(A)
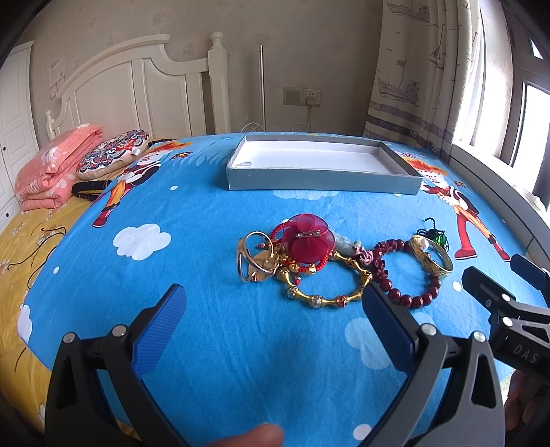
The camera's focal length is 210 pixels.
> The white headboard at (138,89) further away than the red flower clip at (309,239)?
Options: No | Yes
Yes
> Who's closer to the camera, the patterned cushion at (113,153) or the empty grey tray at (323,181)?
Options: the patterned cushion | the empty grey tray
the empty grey tray
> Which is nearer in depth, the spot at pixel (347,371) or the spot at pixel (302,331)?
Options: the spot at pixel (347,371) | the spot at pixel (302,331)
the spot at pixel (347,371)
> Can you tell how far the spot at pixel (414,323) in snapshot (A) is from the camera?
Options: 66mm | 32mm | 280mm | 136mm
66mm
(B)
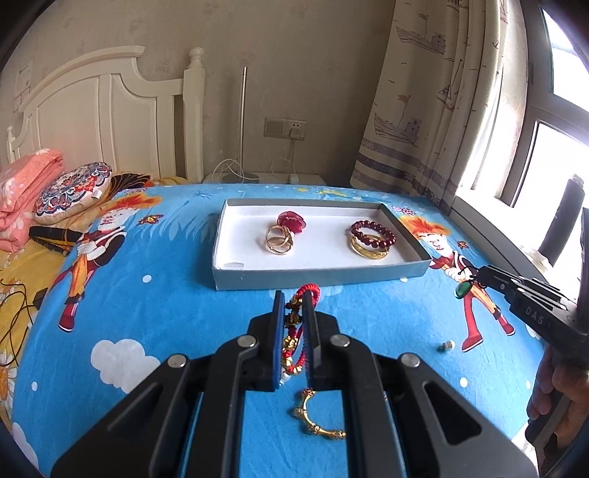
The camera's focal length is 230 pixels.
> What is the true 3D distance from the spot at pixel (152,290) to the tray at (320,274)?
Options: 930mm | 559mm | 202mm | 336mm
202mm
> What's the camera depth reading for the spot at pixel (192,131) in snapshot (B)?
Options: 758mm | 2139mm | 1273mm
758mm
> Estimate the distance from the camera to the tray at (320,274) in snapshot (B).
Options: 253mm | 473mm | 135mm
253mm
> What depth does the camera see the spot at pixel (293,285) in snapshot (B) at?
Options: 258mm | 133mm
258mm
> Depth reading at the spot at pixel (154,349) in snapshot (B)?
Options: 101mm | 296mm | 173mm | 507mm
173mm
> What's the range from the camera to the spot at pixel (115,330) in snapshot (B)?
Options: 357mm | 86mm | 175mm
175mm
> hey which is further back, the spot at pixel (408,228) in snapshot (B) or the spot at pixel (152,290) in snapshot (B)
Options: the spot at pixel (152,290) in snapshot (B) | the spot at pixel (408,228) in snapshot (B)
the spot at pixel (408,228) in snapshot (B)
